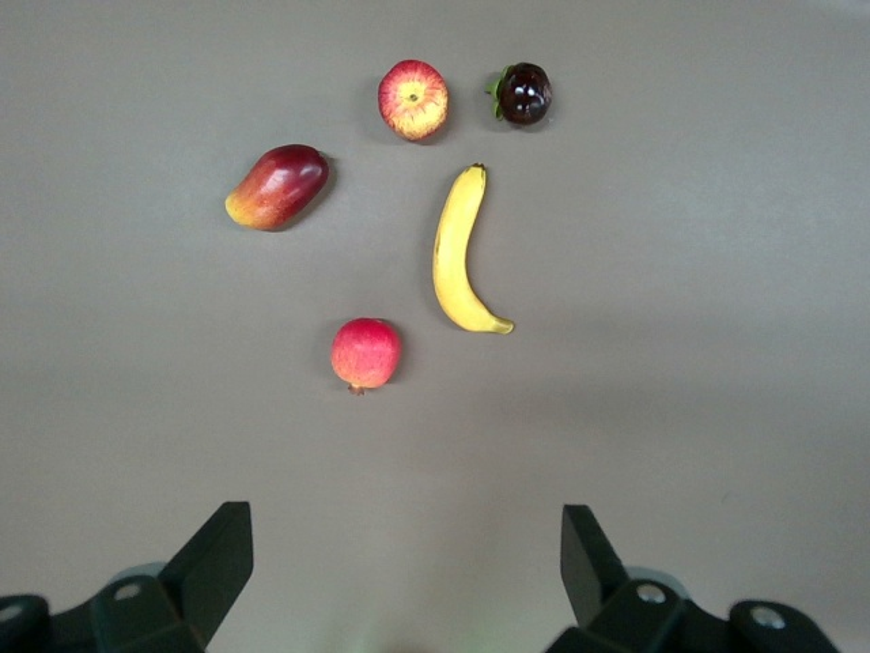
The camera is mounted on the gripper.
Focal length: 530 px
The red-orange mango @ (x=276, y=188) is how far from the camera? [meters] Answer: 0.557
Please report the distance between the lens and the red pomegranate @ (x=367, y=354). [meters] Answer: 0.573
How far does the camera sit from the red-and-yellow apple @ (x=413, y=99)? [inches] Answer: 20.9
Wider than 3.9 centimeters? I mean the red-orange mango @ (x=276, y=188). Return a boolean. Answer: true
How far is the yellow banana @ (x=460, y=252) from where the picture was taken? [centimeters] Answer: 58.3
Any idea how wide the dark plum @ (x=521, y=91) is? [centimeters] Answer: 5.7
